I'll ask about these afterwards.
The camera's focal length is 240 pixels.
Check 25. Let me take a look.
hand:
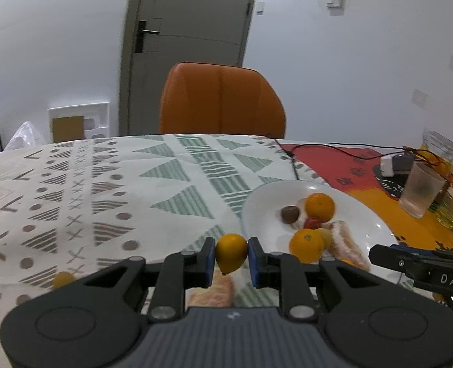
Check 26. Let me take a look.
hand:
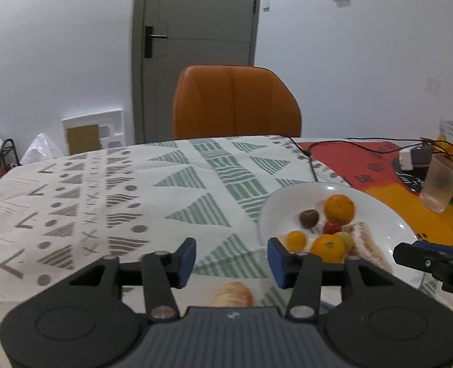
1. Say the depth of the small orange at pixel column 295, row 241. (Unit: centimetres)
23.7 centimetres
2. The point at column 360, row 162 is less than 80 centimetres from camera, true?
Yes
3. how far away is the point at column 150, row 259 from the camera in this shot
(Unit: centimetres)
9.4 centimetres
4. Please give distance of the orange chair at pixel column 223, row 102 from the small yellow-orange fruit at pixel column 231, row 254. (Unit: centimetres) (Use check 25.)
75.1 centimetres
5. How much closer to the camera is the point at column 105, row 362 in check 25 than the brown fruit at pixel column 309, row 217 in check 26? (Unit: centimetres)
23.9 centimetres
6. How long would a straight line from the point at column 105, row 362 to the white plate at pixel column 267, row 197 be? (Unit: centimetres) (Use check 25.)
27.6 centimetres
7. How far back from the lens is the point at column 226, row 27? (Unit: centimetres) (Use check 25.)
145.4 centimetres
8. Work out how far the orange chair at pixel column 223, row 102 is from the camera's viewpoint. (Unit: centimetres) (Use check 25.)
80.4 centimetres
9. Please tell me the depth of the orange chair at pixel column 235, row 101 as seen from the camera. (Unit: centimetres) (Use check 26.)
79.2 centimetres
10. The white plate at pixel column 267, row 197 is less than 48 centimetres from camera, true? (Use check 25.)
Yes
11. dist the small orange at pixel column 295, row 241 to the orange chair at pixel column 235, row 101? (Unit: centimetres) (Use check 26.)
65.6 centimetres
